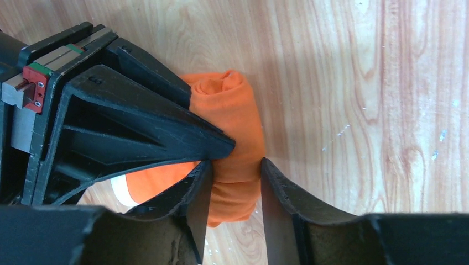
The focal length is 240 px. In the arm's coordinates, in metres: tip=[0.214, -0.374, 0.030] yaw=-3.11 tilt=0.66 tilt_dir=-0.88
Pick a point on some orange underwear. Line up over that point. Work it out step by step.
Orange underwear: pixel (236, 124)
Spot straight below the gripper: (236, 162)
Gap right in the image ≈ 0.005 m
Gap up in the image ≈ 0.029 m
Image right, in the arm's axes = (cos(yaw), sin(yaw)) = (cos(-3.11), sin(-3.11)) = (-1.000, -0.032)
Image up, in the arm's axes = (-sin(yaw), cos(yaw)) = (0.032, -1.000)
Move = gap right · image right + gap up · image up = 0.005 · (-1.000, -0.032) + 0.029 · (0.032, -1.000) = (-0.004, -0.029) m
Target = tip + move = (0.214, -0.374) + (-0.004, -0.029) = (0.210, -0.403) m
Length of the move = √((-0.004)² + (-0.029)²) = 0.029 m
Already lined up (within 0.02 m)? 0.029 ≥ 0.02, so no
